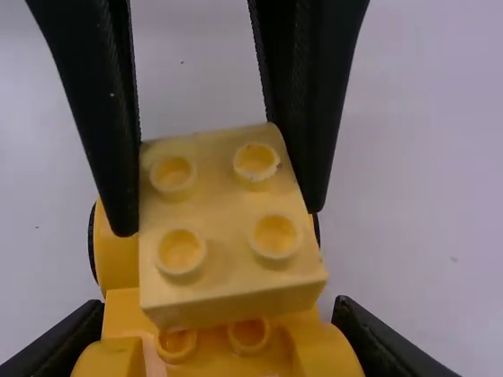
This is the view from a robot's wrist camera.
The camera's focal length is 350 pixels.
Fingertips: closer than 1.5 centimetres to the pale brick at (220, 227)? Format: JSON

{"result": false}

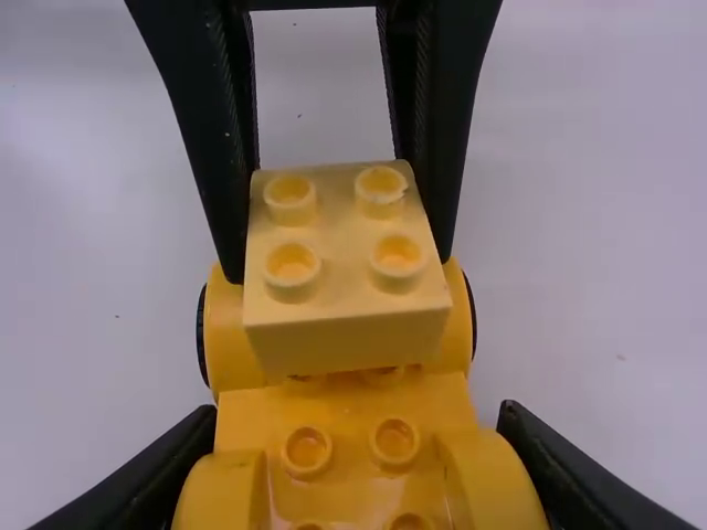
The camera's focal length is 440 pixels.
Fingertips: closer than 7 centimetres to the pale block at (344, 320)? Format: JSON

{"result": true}

